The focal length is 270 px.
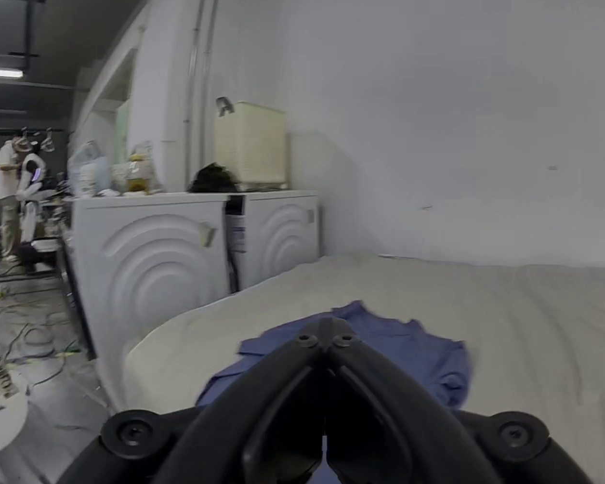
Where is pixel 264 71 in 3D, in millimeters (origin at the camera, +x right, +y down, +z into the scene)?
(-317, -1295, 1813)

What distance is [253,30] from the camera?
1.82 m

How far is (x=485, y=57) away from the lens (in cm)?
94.2

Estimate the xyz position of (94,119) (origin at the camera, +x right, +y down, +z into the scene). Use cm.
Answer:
(-349.7, -184.9, 339.0)

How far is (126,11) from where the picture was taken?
114.33 inches

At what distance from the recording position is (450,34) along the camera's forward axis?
1.01m

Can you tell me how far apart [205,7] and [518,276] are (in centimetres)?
270.3

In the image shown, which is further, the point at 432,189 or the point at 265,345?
the point at 432,189

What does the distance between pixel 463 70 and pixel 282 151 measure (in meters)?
1.14

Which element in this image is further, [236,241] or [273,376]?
[236,241]

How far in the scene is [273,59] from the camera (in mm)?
1738

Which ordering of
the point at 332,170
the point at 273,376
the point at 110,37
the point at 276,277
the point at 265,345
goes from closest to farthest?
the point at 273,376
the point at 265,345
the point at 276,277
the point at 332,170
the point at 110,37

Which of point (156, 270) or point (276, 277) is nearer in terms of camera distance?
point (156, 270)

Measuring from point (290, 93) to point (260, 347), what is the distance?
167.9 centimetres

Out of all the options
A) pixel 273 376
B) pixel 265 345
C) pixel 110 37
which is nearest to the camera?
pixel 273 376

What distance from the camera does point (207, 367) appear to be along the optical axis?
0.53 meters

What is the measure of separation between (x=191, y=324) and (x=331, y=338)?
0.69 metres

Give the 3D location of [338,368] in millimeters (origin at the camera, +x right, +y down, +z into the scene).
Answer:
(11, 41, 83)

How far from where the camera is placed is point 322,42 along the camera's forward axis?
1.47m

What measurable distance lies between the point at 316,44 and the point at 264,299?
5.369 ft

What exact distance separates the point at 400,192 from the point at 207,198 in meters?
0.97

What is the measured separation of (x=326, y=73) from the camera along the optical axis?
1.51 m

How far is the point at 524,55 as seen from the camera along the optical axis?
81.5 cm
